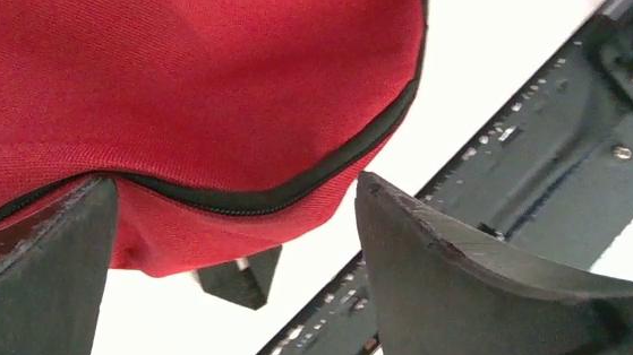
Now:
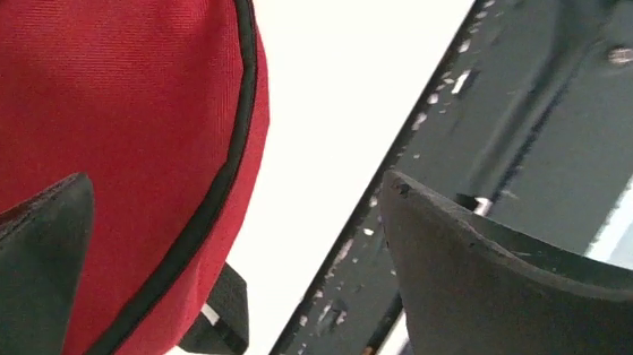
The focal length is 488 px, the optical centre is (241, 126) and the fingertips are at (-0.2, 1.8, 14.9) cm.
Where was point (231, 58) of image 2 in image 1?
[411, 19]
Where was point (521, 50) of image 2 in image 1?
[554, 125]
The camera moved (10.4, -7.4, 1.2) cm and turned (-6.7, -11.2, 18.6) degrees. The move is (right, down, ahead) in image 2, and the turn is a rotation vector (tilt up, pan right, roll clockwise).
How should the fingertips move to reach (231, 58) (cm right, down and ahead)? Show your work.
Match in image 1: (411, 19)
Lens distortion: small
Without the rotation = (411, 19) rotated by (6.7, 11.2, -18.6) degrees = (475, -127)
Shift in x = 475 - 231 = 244 px
Pixels from centre = 475 - 241 = 234 px
Depth = (focal length × move right - pixels from centre × move ahead) / shift = (488 × 10.4 - 234 × 1.2) / 244 = (5075.2 - 280.8) / 244 = 4794.4 / 244 = 19.6 cm
Right of the camera = (x - centre x) × depth / focal length = (231 - 241) × 19.6 / 488 = -0.4 cm
Down from the camera = (y - centre y) × depth / focal length = (58 - 126) × 19.6 / 488 = -2.7 cm
From the fingertips = (right, down, depth) - fingertips = (-0.4, -2.7, 19.6) - (-0.2, 1.8, 14.9) = (-0.2, -4.5, 4.7) cm
Between the fingers? no
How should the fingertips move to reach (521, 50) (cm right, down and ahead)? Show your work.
Match in image 1: (554, 125)
Lens distortion: small
Without the rotation = (554, 125) rotated by (6.7, 11.2, -18.6) degrees = (687, -73)
Shift in x = 687 - 521 = 166 px
Pixels from centre = 687 - 241 = 446 px
Depth = (focal length × move right - pixels from centre × move ahead) / shift = (488 × 10.4 - 446 × 1.2) / 166 = (5075.2 - 535.2) / 166 = 4540 / 166 = 27.3 cm
Right of the camera = (x - centre x) × depth / focal length = (521 - 241) × 27.3 / 488 = 15.7 cm
Down from the camera = (y - centre y) × depth / focal length = (50 - 126) × 27.3 / 488 = -4.3 cm
From the fingertips = (right, down, depth) - fingertips = (15.7, -4.3, 27.3) - (-0.2, 1.8, 14.9) = (15.9, -6.1, 12.4) cm
Between the fingers? no
